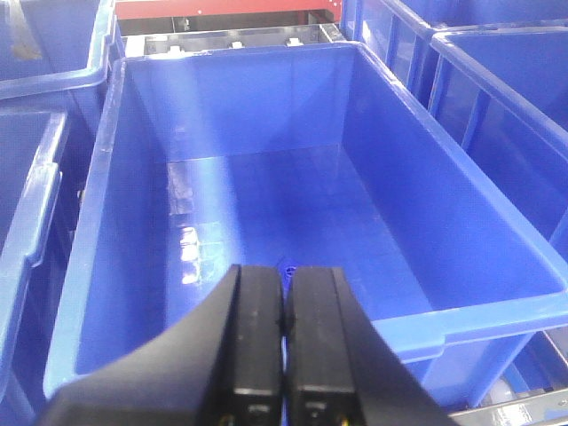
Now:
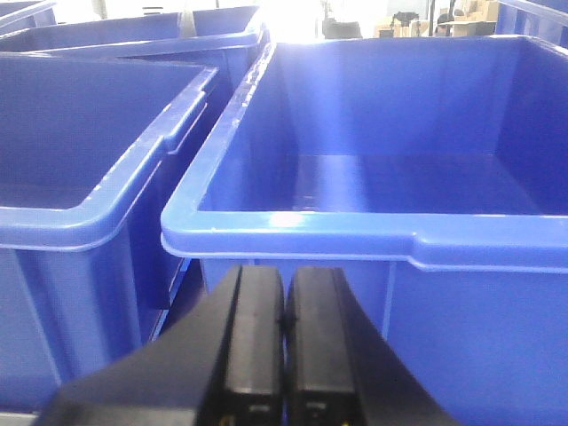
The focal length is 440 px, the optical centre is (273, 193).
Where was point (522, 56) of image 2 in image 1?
[355, 63]
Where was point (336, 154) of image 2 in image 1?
[204, 157]
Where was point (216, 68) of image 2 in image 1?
[64, 115]
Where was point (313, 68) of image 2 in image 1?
[169, 83]
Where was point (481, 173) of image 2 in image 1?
[330, 167]
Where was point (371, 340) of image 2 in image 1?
on the gripper
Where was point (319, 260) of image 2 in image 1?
hidden
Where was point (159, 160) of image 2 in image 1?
[26, 282]
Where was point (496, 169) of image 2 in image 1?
[342, 161]
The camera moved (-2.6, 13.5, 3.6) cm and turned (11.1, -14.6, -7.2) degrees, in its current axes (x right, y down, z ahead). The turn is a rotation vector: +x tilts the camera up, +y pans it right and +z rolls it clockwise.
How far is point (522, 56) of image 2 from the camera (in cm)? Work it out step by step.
Same point in image 1: (355, 63)
Lens distortion: small
Corrected for the turn = (355, 63) rotated by (-11.1, 14.6, 7.2) degrees = (486, 164)
Disparity in y = 164 − 56 = 108 px
Pixels from centre = 164 − 193 = -29 px
Depth = (focal length × move down − pixels from centre × move ahead) / disparity = (440 × 13.5 − (-29) × 3.6) / 108 = (5940 − (-104.4)) / 108 = 6044.4 / 108 = 56.0 cm
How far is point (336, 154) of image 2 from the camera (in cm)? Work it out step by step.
Same point in image 1: (204, 157)
Lens distortion: small
Corrected for the turn = (204, 157) rotated by (-11.1, 14.6, 7.2) degrees = (316, 241)
Disparity in y = 241 − 154 = 87 px
Pixels from centre = 241 − 193 = 48 px
Depth = (focal length × move down − pixels from centre × move ahead) / disparity = (440 × 13.5 − 48 × 3.6) / 87 = (5940 − 172.8) / 87 = 5767.2 / 87 = 66.3 cm
